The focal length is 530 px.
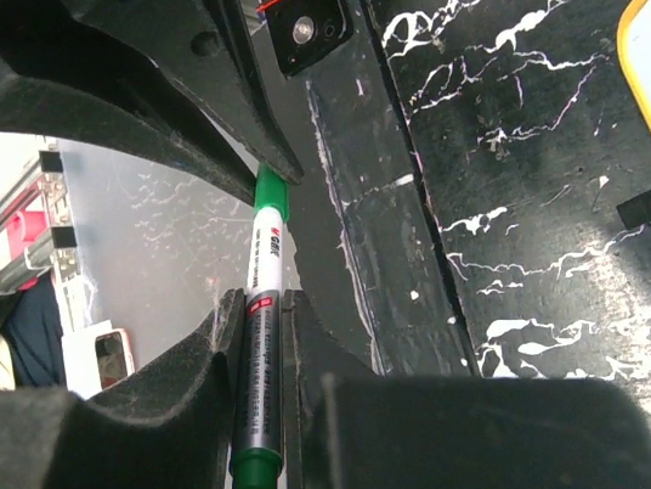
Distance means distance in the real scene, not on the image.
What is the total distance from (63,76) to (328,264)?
0.287 metres

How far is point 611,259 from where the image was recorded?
0.279 metres

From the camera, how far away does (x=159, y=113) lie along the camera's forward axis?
160 millimetres

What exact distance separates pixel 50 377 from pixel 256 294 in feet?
2.686

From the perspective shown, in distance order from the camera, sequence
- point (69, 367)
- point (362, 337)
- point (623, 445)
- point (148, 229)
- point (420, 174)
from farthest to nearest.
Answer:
1. point (69, 367)
2. point (148, 229)
3. point (362, 337)
4. point (420, 174)
5. point (623, 445)

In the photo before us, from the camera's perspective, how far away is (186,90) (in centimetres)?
14.8

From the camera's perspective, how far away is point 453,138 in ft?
1.082

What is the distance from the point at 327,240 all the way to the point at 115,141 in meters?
0.254

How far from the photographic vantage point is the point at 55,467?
30 mm

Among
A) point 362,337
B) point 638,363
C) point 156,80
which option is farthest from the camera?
point 362,337

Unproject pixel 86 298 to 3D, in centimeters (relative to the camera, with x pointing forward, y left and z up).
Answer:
(67.2, 31.4, -7.1)

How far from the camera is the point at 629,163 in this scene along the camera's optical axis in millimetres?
271

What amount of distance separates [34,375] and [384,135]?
0.751 m

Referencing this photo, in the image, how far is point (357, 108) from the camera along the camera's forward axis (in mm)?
377

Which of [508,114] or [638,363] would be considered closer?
[638,363]

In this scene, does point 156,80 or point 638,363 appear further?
point 638,363

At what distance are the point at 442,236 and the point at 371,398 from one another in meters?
0.313

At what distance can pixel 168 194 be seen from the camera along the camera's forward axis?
1.759ft

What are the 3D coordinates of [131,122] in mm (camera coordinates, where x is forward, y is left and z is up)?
(149, 56, 35)

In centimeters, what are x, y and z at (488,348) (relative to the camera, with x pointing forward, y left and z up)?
(32.3, -9.7, -6.2)

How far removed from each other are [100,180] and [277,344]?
0.604 meters

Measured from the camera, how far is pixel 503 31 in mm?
307

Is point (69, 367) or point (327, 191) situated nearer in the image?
point (327, 191)
